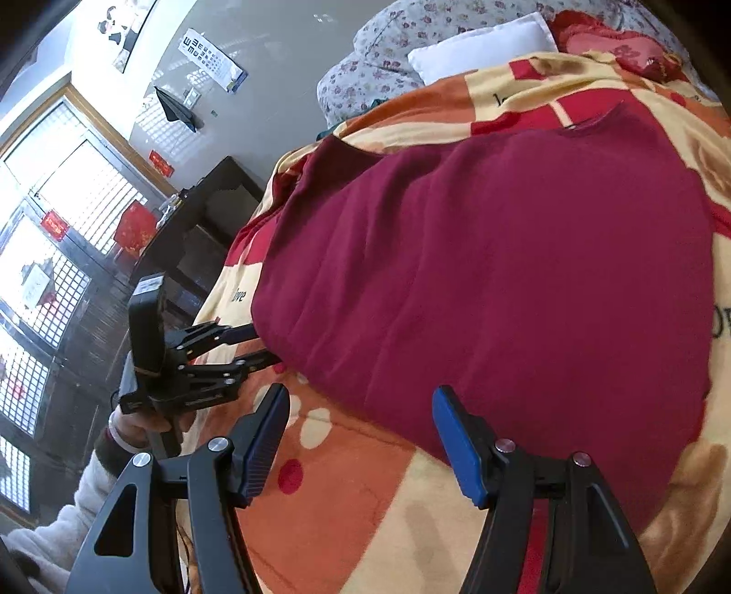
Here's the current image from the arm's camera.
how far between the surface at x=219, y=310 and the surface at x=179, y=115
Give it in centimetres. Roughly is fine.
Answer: 167
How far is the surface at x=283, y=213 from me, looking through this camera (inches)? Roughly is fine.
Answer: 11
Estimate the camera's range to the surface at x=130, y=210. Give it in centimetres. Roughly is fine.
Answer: 121
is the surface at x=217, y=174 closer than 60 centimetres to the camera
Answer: No.
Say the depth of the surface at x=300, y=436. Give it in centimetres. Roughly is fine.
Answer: 22
